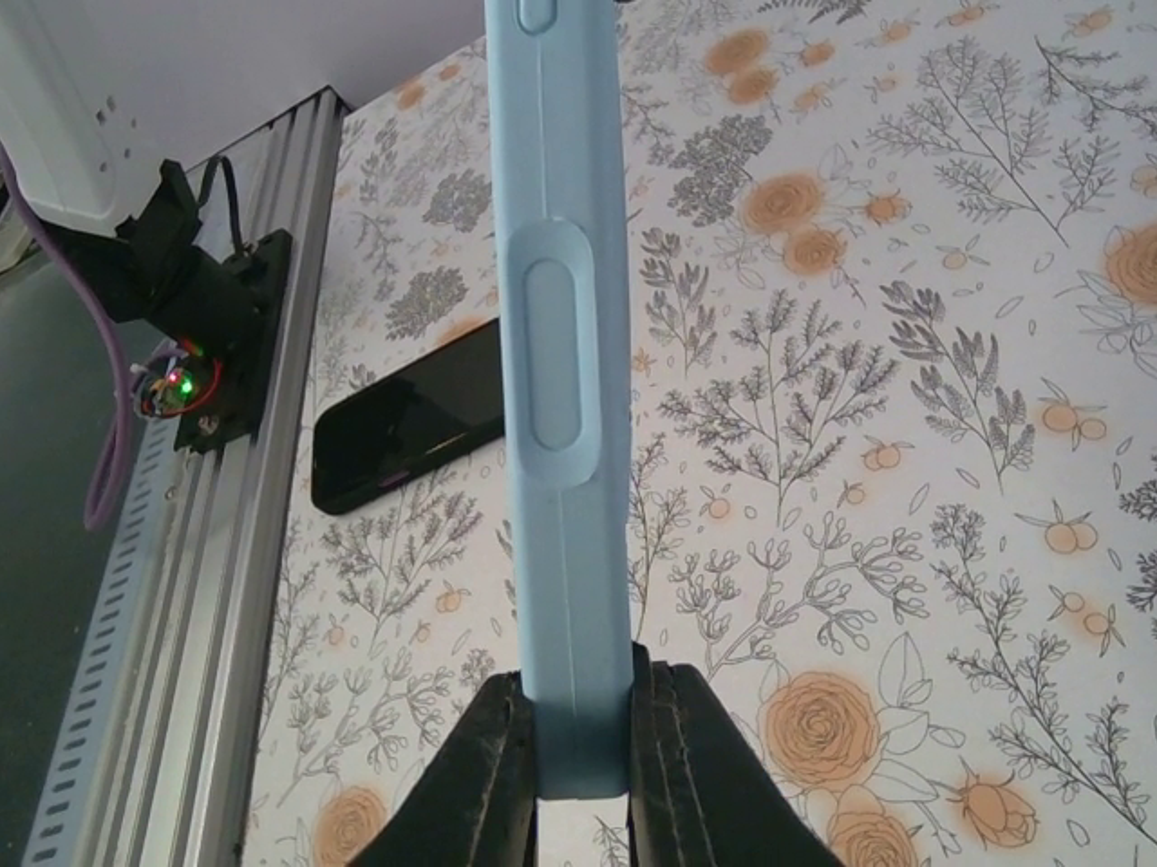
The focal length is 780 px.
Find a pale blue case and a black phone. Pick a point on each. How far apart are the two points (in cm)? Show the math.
Pale blue case: pixel (555, 121), depth ≈ 7.6 cm
Black phone: pixel (423, 416), depth ≈ 42.7 cm
Offset across the image ≈ 8.5 cm
Depth offset = 42.7 − 7.6 = 35.1 cm
Distance = √(offset across the image² + depth offset²) = √(8.5² + 35.1²) = 36.1 cm
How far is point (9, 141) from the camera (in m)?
0.39
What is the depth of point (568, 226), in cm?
7.7
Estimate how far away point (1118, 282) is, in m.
0.30
